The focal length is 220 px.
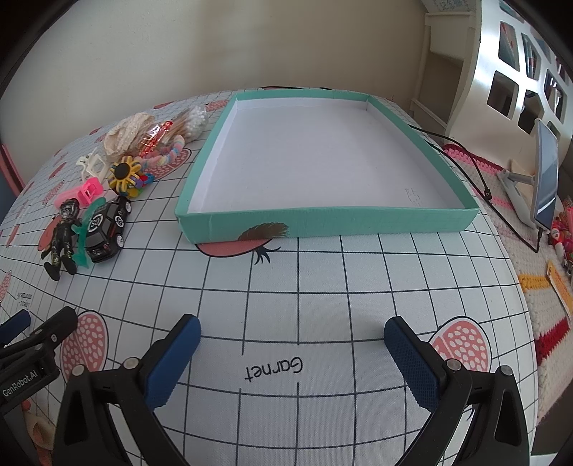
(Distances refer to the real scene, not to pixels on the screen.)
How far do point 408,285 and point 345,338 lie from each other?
5.4 cm

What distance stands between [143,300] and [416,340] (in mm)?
154

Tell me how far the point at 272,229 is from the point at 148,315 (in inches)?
3.79

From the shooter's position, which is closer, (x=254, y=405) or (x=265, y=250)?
(x=254, y=405)

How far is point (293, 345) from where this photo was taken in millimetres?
106

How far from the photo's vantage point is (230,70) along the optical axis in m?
0.399

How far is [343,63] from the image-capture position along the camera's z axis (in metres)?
0.410

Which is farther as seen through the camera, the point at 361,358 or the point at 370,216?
the point at 370,216

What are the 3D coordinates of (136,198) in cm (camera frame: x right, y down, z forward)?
(-15.3, -4.8, 17.3)

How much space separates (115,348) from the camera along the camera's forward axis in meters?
0.095

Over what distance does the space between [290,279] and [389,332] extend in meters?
0.063

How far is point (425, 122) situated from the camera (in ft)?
1.310

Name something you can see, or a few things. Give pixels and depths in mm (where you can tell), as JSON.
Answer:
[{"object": "white shelf", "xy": [519, 72]}, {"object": "stand", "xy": [518, 200]}, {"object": "teal tray", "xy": [322, 224], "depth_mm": 133}, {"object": "black cable", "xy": [487, 195]}]

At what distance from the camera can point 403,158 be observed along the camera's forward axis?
0.210 meters

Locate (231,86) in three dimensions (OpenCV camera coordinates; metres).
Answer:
(-0.155, -0.404, 0.433)

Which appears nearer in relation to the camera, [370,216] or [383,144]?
[370,216]

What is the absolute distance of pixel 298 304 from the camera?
11.9 cm

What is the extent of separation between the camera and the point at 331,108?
292 millimetres
